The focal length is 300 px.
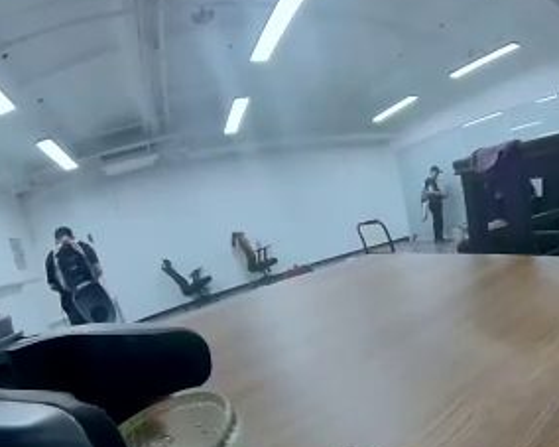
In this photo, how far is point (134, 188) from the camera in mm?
5625

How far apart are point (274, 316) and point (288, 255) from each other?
5.336 meters

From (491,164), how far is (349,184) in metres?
5.636

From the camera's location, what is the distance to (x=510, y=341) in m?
0.223

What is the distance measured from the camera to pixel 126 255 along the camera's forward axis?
551.1cm

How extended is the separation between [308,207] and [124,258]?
11.750 ft

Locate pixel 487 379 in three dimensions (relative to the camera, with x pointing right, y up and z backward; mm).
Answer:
(172, -124, -182)

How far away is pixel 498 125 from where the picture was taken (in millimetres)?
4378

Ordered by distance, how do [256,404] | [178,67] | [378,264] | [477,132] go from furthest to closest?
[477,132] → [178,67] → [378,264] → [256,404]

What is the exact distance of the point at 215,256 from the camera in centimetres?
574.1

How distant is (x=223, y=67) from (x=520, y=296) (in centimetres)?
475.6

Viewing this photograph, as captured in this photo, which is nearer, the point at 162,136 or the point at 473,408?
the point at 473,408

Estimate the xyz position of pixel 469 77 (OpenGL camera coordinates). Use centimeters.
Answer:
(312.1, 280.1, -457.9)

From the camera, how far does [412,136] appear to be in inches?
241.63

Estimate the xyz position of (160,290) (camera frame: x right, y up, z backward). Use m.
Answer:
(-2.262, -1.154, -5.534)

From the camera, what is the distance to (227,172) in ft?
19.354

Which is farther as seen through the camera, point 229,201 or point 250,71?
point 229,201

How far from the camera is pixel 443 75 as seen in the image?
485.4 cm

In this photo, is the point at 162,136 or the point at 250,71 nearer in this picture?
the point at 250,71

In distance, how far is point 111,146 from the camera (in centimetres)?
521.5

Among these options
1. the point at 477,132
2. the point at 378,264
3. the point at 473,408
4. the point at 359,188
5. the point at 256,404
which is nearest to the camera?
the point at 473,408

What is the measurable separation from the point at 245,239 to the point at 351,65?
3.519 metres

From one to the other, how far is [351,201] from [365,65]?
259.8 cm
